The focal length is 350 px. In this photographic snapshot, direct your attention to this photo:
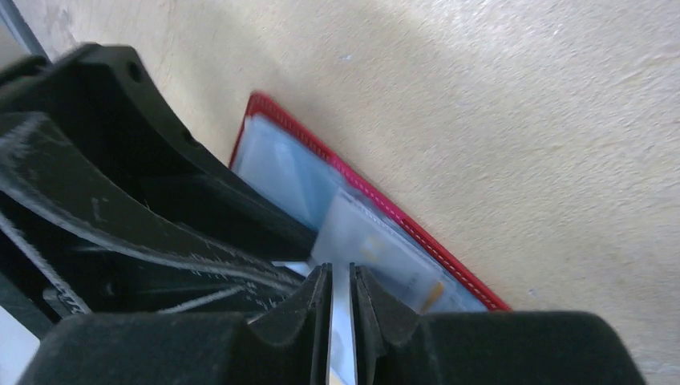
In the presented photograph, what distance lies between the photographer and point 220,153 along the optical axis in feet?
0.729

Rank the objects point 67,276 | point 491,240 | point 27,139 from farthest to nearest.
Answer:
1. point 491,240
2. point 67,276
3. point 27,139

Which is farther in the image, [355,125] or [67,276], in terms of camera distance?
[355,125]

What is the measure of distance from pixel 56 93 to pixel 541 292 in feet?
0.571

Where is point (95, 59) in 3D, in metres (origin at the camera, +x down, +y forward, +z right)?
(-0.046, 0.117, -0.085)

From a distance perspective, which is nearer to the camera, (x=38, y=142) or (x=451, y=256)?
(x=38, y=142)

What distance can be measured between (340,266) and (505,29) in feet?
0.375

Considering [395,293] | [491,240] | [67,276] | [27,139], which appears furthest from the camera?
[395,293]

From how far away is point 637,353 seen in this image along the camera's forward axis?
0.355 ft

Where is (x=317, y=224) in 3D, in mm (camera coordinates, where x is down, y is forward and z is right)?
(14, 168, -14)

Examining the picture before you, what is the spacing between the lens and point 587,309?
114mm

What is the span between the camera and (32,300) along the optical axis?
110 mm

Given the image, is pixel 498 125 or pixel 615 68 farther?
pixel 498 125

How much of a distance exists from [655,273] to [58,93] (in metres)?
0.190

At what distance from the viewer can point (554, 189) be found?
11.2 centimetres

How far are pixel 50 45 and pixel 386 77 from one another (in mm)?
427

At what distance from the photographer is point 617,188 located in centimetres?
10.2

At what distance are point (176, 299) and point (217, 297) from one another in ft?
0.052

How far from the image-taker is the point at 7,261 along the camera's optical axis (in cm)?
10.2

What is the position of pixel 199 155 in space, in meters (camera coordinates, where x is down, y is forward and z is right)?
(-0.018, 0.147, -0.062)

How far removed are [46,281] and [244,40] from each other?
139mm

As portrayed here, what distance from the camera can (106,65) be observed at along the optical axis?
116 millimetres

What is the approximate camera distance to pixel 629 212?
3.97 inches
